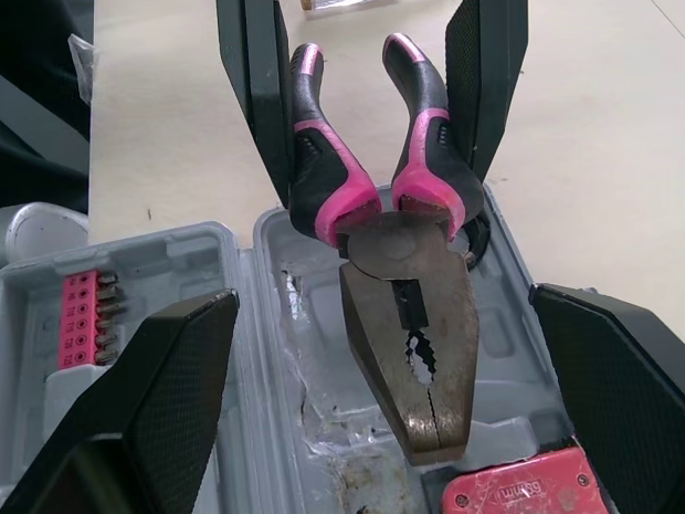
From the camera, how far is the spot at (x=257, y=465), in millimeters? 171 millimeters.
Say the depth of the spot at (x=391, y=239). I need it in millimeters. The depth is 103 millimeters.
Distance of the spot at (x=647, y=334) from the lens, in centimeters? Depth: 6.7 centimeters.
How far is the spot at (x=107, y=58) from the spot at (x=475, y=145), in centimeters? ~30.6 centimeters
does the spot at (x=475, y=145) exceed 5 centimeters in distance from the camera yes
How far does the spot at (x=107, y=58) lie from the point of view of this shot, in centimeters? Around 31.0 centimeters.
